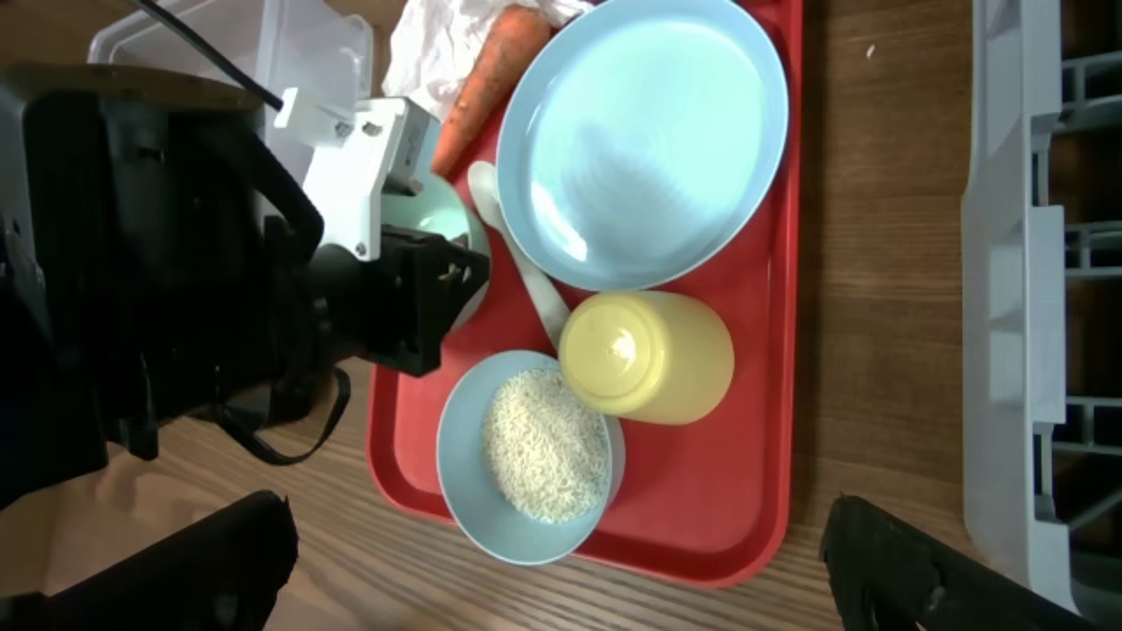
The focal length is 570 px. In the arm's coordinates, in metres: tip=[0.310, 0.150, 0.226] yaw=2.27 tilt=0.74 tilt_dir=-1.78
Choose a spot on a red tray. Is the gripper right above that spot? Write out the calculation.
Red tray: at (772, 440)
Spot straight below the gripper: (772, 437)
Gap right in the picture ≈ -0.001 m
Gap up in the picture ≈ -0.003 m
Picture right, in the arm's axes = (cos(yaw), sin(yaw)) = (cos(2.27), sin(2.27)) = (-0.644, 0.765)
Picture up, in the arm's axes = (-sin(yaw), cos(yaw)) = (-0.765, -0.644)
Move = gap right × picture right + gap up × picture up = -0.001 × (-0.644, 0.765) + (-0.003) × (-0.765, -0.644) = (0.003, 0.001) m
Target = tip + move = (0.310, 0.150) + (0.003, 0.001) = (0.313, 0.151) m
Length of the move = √(0.003² + 0.001²) = 0.003 m
Lined up (within 0.02 m)? 0.003 < 0.02, so yes
